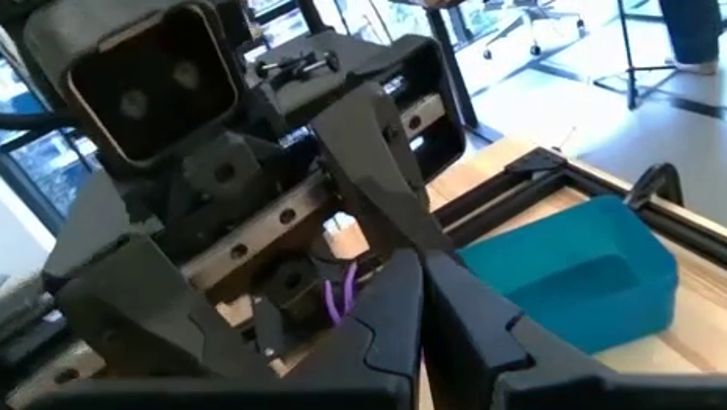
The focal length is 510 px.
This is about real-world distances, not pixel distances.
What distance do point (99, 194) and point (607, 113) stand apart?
2.173 meters

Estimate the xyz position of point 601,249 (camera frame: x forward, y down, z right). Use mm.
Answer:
(516, 45, 244)

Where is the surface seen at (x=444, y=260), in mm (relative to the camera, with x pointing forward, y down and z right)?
(99, 11, 16)

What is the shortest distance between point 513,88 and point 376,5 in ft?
3.304

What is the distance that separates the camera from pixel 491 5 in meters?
3.396

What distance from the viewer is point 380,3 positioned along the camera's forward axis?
126.69 inches

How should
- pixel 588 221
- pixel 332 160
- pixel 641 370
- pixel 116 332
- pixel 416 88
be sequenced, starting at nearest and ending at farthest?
pixel 116 332, pixel 332 160, pixel 416 88, pixel 641 370, pixel 588 221

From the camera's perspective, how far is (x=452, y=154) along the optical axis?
21.9 centimetres

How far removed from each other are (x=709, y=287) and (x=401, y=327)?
1.581 feet

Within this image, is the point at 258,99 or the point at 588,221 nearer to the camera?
the point at 258,99

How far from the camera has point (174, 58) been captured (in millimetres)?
156

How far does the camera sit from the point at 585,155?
2.160m

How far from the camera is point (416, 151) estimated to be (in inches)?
8.49

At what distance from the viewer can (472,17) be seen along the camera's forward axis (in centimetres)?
346.2

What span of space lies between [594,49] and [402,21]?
1.210 metres

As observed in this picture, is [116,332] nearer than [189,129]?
Yes

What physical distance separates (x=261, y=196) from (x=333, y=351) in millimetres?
119

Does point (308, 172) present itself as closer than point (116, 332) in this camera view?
No

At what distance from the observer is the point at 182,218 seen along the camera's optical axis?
0.550 feet

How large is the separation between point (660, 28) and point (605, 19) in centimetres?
33.9

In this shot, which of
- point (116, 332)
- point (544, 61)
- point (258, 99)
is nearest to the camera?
point (116, 332)

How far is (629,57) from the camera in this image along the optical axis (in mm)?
2449

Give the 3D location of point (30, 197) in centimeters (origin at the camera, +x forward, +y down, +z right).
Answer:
(322.5, -4.7, -209.4)
